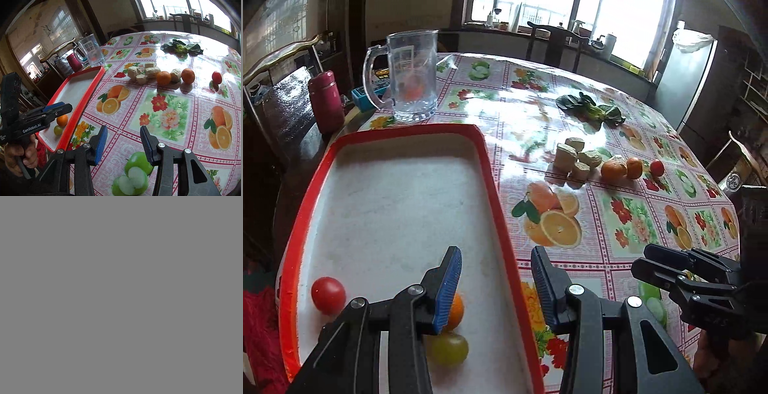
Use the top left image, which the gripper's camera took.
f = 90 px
**Question:** How far away does point (73,34) sit from the point where this was shot (m)? Just the number.
**Answer:** 1.107

**Question:** i need the depth for the tray at (90,89)
I need it in m. Just the number.
**Answer:** 0.239

**Question:** Identify whichever of point (136,39) and point (105,105) lies farther from the camera.
**Answer:** point (136,39)

**Question:** Estimate how far from the lens point (196,89) is. I need it in m. Just the number.
**Answer:** 0.159

**Question:** Figure out whether point (170,113) or point (89,71) is nearer the camera.
**Answer:** point (170,113)

